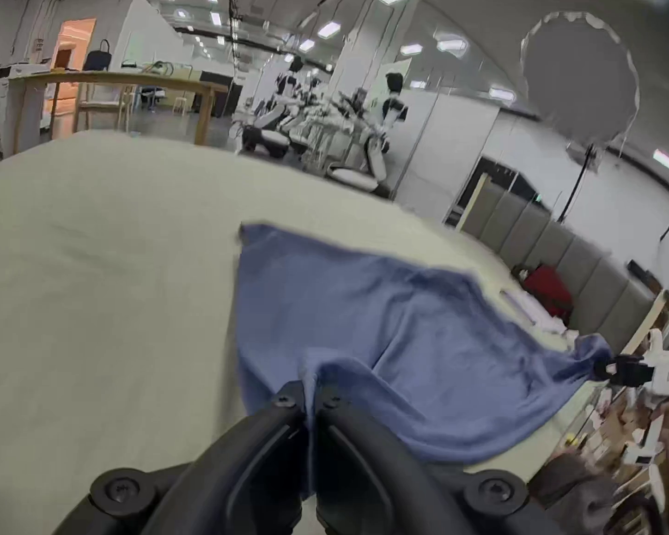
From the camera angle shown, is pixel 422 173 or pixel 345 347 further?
pixel 422 173

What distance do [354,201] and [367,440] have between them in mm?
952

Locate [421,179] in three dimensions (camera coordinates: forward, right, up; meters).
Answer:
(3.270, 1.168, 1.169)

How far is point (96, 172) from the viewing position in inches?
15.73

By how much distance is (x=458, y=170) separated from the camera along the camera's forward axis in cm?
279.3

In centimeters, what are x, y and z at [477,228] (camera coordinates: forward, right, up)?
(136.2, 81.8, 21.9)

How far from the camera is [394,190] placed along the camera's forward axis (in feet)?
12.078

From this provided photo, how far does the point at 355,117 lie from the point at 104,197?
249.8cm

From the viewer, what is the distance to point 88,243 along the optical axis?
0.237 metres

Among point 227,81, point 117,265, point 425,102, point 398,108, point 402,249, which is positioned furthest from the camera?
point 227,81

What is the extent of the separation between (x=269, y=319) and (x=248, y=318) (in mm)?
23

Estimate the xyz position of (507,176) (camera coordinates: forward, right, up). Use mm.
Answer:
(3672, 2933, 1515)

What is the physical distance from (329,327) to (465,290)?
36.9 centimetres

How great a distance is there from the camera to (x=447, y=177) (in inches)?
115.61

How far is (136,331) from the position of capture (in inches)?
7.36

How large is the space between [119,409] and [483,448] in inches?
13.95

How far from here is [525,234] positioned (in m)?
1.073

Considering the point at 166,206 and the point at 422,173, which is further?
the point at 422,173

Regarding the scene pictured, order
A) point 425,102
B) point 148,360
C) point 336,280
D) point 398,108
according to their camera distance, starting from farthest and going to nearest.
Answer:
1. point 425,102
2. point 398,108
3. point 336,280
4. point 148,360

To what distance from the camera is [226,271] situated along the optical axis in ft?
1.048

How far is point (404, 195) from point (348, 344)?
11.705 ft

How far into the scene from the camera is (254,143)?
331.2 cm

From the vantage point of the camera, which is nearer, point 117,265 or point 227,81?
point 117,265
